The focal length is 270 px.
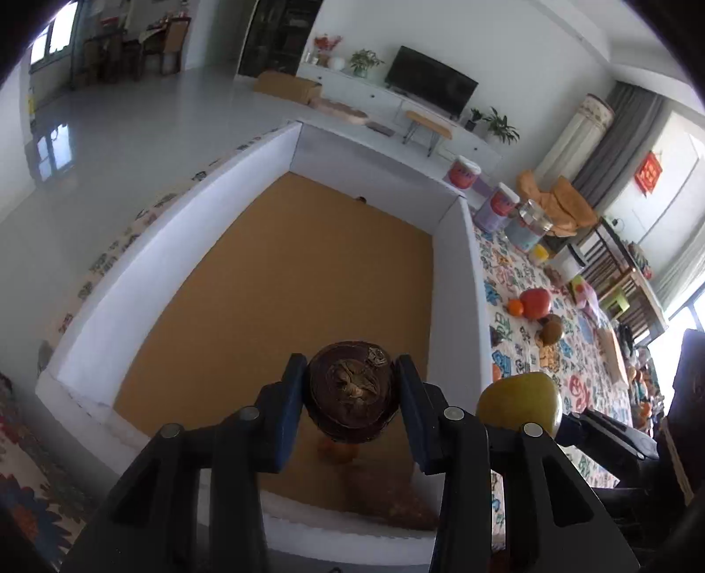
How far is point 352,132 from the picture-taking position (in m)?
2.106

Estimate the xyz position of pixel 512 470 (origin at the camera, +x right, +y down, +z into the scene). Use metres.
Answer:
(0.054, 0.059, 0.063)

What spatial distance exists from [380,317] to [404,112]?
2.746 meters

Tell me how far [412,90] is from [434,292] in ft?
9.199

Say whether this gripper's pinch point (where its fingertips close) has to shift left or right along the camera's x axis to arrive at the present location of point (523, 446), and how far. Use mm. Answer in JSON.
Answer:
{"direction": "right", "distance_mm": 55}

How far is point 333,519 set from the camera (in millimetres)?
161

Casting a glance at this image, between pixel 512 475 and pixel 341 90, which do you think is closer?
pixel 512 475

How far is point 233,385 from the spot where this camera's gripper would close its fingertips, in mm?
147

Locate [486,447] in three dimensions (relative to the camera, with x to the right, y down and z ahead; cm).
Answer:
(4.1, 4.7, 6.4)

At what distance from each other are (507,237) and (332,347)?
65.8 centimetres

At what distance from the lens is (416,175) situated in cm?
40.1

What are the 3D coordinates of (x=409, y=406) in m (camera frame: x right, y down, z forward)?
(0.023, 0.043, 0.095)

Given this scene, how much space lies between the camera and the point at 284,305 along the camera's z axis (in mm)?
291

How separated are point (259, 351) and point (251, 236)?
0.514ft

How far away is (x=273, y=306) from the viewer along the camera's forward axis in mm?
285

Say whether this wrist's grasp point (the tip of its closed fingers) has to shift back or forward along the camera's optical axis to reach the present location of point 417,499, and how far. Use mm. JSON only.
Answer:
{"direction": "forward", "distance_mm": 34}

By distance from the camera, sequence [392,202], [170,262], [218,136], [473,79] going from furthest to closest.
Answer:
1. [473,79]
2. [218,136]
3. [392,202]
4. [170,262]

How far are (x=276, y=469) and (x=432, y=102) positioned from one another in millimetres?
3088

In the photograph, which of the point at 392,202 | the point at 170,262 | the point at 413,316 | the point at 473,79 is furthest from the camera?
the point at 473,79

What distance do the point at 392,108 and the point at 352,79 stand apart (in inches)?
20.58

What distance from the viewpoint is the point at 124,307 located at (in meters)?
0.163

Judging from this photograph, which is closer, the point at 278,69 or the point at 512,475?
the point at 512,475

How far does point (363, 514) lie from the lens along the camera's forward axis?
174 mm

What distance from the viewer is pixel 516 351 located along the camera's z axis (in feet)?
1.272

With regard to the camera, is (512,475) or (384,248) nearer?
(512,475)

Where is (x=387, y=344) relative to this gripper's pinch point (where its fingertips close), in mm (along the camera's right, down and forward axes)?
(45, 25, 177)

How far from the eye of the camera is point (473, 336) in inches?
9.48
